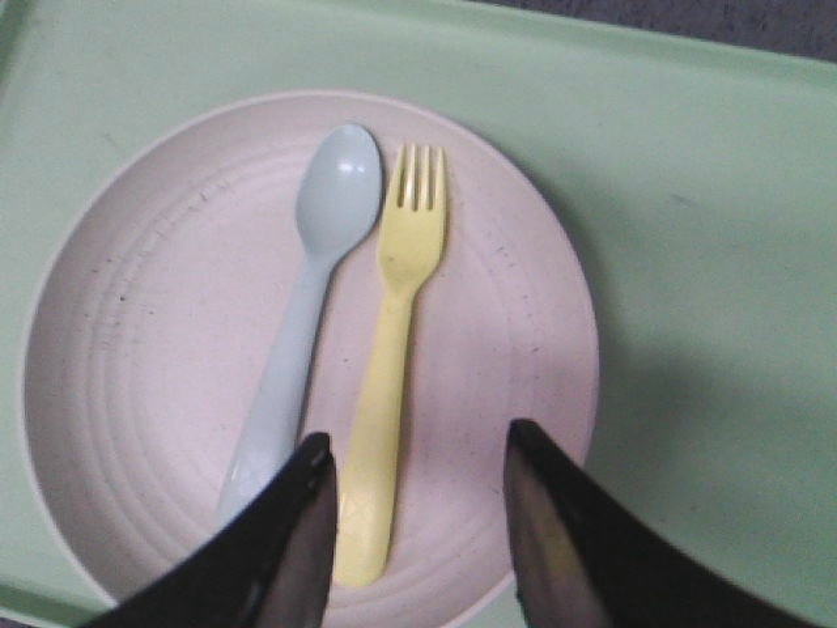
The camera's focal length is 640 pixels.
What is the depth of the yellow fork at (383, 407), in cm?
23.2
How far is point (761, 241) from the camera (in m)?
0.247
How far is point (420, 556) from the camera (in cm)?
22.5
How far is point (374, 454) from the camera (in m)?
0.231
